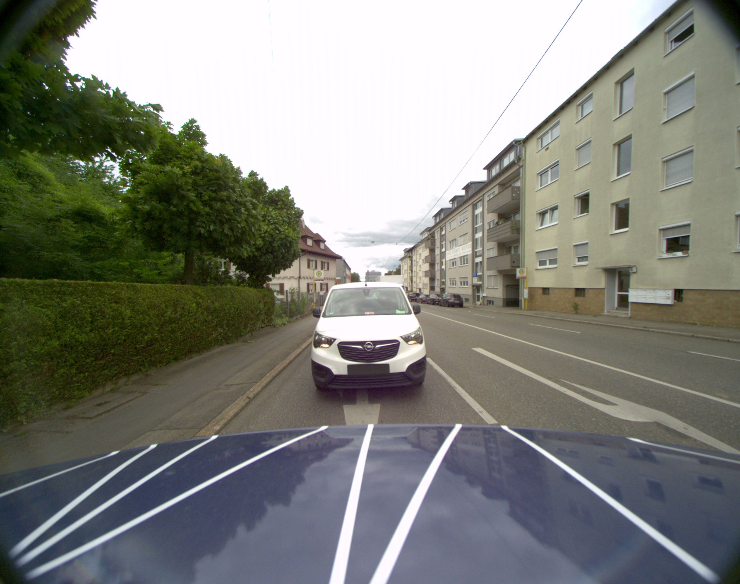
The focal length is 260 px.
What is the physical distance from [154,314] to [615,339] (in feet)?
41.4

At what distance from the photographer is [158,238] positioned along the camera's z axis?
5.10 metres

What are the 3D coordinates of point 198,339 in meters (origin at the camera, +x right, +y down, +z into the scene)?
(-3.82, 0.99, 5.75)

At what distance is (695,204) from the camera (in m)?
10.1

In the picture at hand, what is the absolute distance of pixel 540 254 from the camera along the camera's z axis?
1915 cm

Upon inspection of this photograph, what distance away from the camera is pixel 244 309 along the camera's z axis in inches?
313

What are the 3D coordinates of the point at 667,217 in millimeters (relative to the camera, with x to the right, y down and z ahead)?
(12603, -3312, 11070)

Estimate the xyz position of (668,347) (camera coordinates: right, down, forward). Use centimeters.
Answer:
(835, 148, 731)

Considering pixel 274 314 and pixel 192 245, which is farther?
pixel 274 314

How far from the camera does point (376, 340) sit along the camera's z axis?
3705 mm

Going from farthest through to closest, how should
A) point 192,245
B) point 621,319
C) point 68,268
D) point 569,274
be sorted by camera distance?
point 569,274 > point 621,319 > point 68,268 > point 192,245

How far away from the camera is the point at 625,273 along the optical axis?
47.0 ft

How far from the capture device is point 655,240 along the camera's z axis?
1153 centimetres

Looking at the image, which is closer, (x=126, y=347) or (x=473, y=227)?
(x=126, y=347)

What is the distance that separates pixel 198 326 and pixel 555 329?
12868mm

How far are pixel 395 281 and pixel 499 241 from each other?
11.0m

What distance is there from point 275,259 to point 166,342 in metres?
5.29

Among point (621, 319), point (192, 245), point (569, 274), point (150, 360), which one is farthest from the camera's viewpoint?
point (569, 274)

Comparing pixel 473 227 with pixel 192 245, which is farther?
pixel 473 227

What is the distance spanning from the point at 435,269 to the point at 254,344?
1759 inches

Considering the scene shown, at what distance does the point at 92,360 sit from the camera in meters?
3.54

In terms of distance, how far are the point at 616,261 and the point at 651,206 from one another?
2786 mm

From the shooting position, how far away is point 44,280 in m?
7.81
